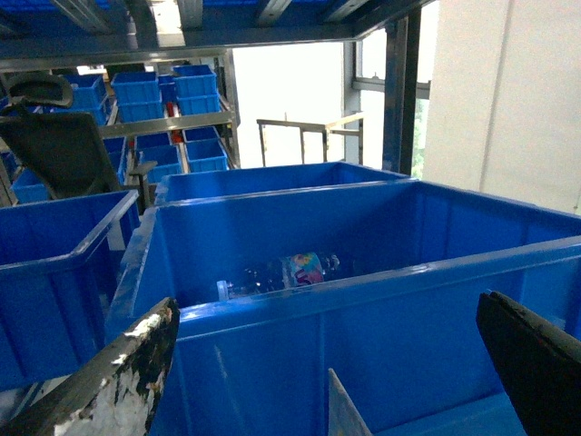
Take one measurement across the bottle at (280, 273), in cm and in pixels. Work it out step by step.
Actual span ≈ 19.8 cm
Opposite edges: (217, 285), (341, 262)
Span in pixels = √((341 − 217)² + (285 − 262)²) = 126 px
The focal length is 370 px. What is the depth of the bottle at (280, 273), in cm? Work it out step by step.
Distance = focal length × actual span ÷ span in pixels = 370 × 19.8 ÷ 126 = 58.1 cm
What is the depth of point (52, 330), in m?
0.468
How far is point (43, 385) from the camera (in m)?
0.534
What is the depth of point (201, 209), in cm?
56.2
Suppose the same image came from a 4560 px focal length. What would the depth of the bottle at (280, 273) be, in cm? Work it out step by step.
Distance = focal length × actual span ÷ span in pixels = 4560 × 19.8 ÷ 126 = 716.6 cm
